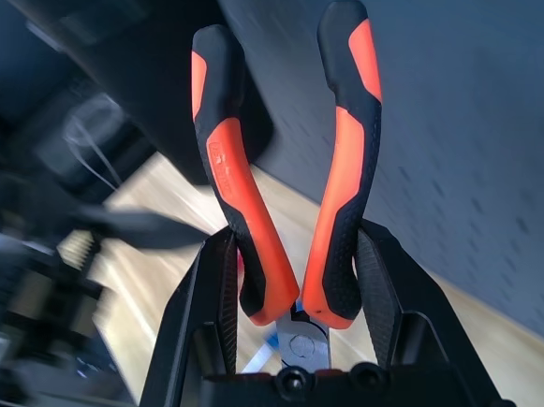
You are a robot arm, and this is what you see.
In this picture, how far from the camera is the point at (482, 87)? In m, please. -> 0.153 m
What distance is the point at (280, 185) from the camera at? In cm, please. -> 47.1 cm
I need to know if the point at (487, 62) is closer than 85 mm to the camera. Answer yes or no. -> no
